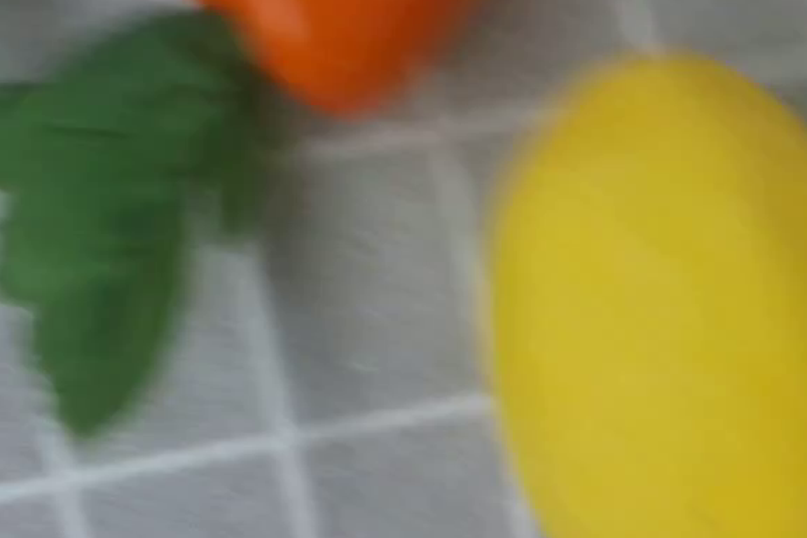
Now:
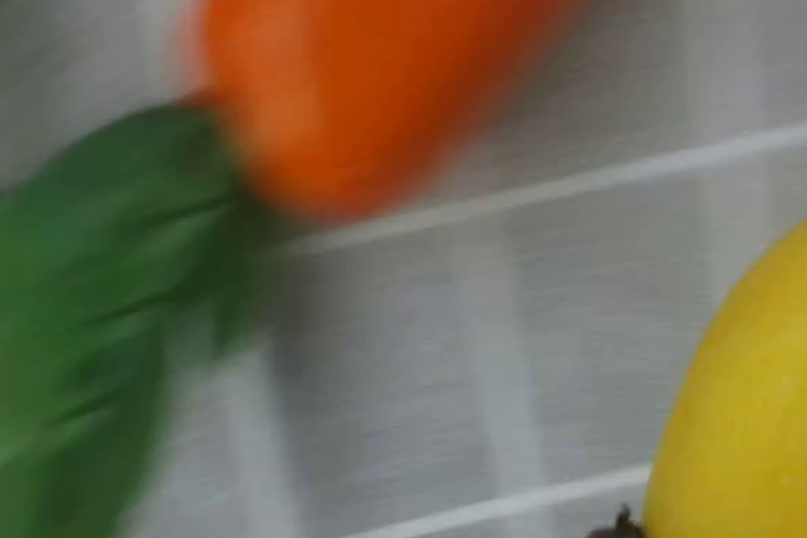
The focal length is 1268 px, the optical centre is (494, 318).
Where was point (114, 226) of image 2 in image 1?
[149, 106]
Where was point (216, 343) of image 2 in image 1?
[224, 227]
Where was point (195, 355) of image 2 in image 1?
[207, 233]
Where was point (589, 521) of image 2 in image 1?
hidden
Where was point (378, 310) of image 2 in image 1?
[357, 222]
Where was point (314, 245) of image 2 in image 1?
[305, 163]
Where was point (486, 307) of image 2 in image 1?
[450, 225]
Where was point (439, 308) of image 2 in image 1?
[409, 224]
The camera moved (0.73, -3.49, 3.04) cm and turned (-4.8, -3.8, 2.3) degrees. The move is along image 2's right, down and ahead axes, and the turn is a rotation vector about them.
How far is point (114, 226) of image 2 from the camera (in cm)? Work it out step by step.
Same point in image 1: (149, 106)
Lens distortion: small
Corrected for the turn = (149, 106) rotated by (4.8, 3.8, -2.3) degrees = (222, 12)
Disparity in y = 12 - 226 = -214 px
Pixels from centre = 12 - 318 = -306 px
Depth = (focal length · move down - pixels from centre · move ahead) / disparity = (1268 · (-3.49) - (-306) · 3.04) / (-214) = (-4425.32 - (-930.24)) / (-214) = -3495.08 / (-214) = 16.3 cm
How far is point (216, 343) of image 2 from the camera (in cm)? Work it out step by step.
Same point in image 1: (224, 227)
Lens distortion: small
Corrected for the turn = (224, 227) rotated by (4.8, 3.8, -2.3) degrees = (303, 130)
Disparity in y = 130 - 343 = -213 px
Pixels from centre = 130 - 318 = -188 px
Depth = (focal length · move down - pixels from centre · move ahead) / disparity = (1268 · (-3.49) - (-188) · 3.04) / (-213) = (-4425.32 - (-571.52)) / (-213) = -3853.8 / (-213) = 18.1 cm
